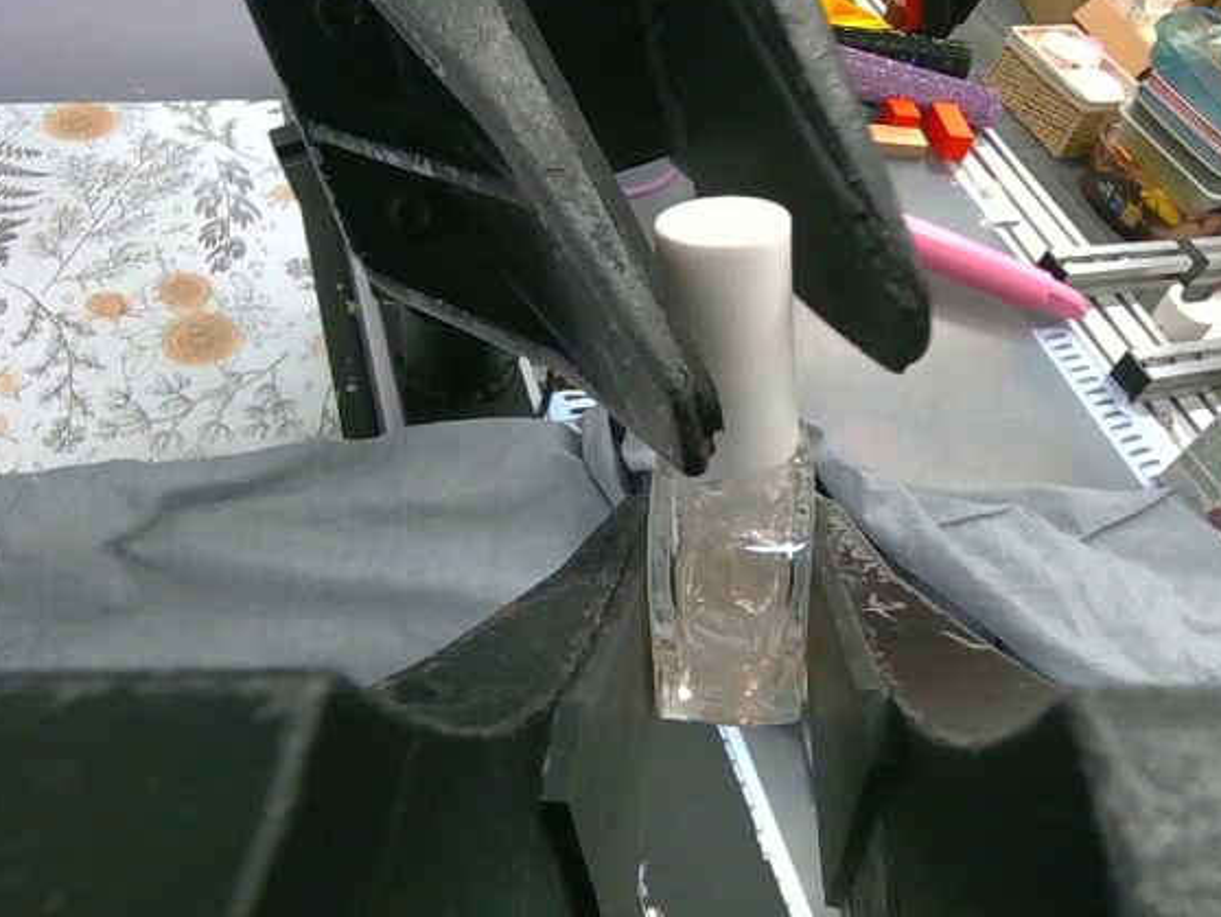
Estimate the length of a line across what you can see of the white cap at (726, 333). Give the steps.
Real size: about 3.2 cm
Opposite edges: (722, 197), (731, 475)
Size in pixels = sqrt((731 - 722)^2 + (475 - 197)^2) = 278 px
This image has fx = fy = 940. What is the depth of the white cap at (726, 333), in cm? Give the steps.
Depth = focal length * real size / size in pixels = 940 * 3.2 / 278 = 10.8 cm
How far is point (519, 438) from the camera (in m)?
0.466
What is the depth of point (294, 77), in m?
0.128
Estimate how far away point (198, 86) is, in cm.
67.4
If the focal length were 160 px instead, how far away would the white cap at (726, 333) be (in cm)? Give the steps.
Depth = focal length * real size / size in pixels = 160 * 3.2 / 278 = 1.8 cm
